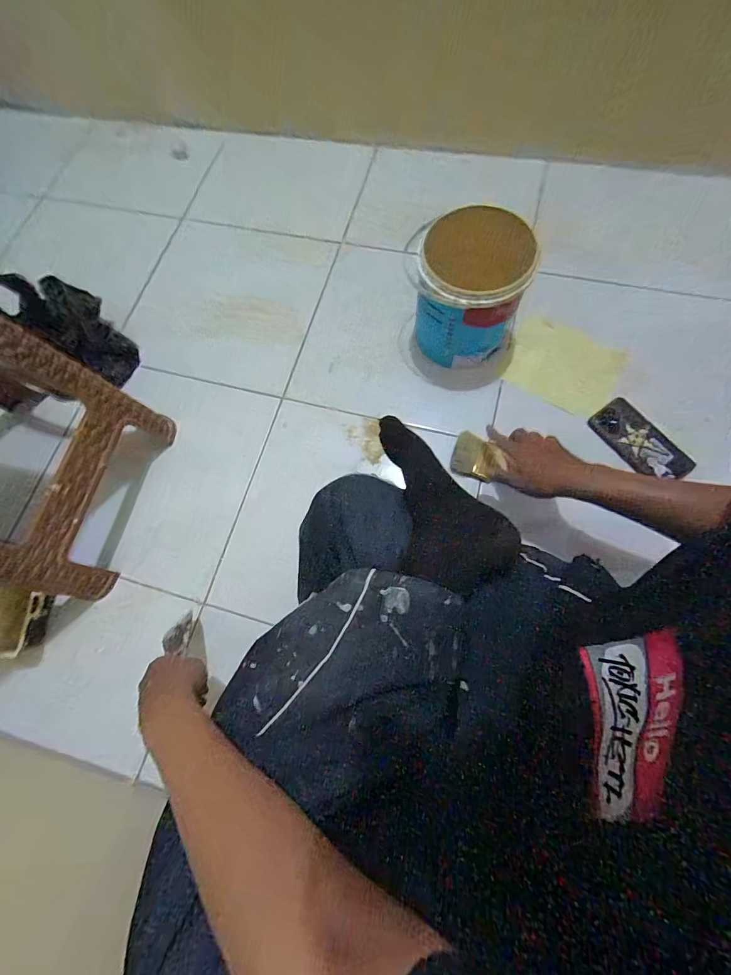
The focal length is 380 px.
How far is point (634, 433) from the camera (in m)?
0.651
